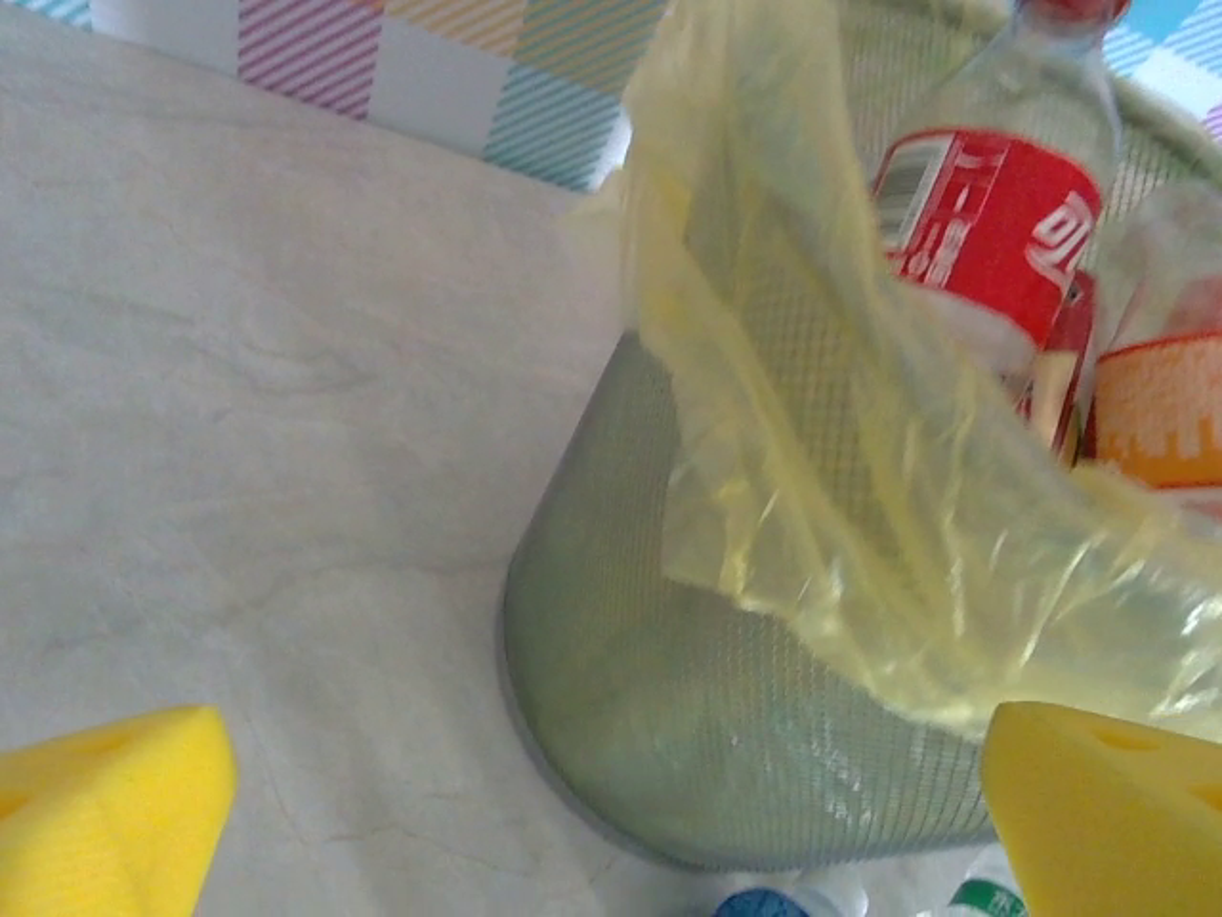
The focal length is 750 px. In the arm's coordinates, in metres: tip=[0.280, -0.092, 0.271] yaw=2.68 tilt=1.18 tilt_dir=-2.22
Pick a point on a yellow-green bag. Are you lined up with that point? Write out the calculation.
Yellow-green bag: at (802, 440)
Where the gripper would land, going straight down: below the image
Error right in the image ≈ 0.036 m
Error up in the image ≈ 0.057 m
Image right, in the arm's axes = (cos(yaw), sin(yaw)) = (cos(2.68), sin(2.68)) = (-0.895, 0.445)
Image up, in the arm's axes = (-sin(yaw), cos(yaw)) = (-0.445, -0.895)
Move = error right × image right + error up × image up = 0.036 × (-0.895, 0.445) + 0.057 × (-0.445, -0.895) = (-0.058, -0.035) m
Goal = tip + move = (0.280, -0.092) + (-0.058, -0.035) = (0.222, -0.127) m
Length of the move = √((-0.058)² + (-0.035)²) = 0.068 m
Lined up (within 0.02 m)? 0.068 ≥ 0.02, so no
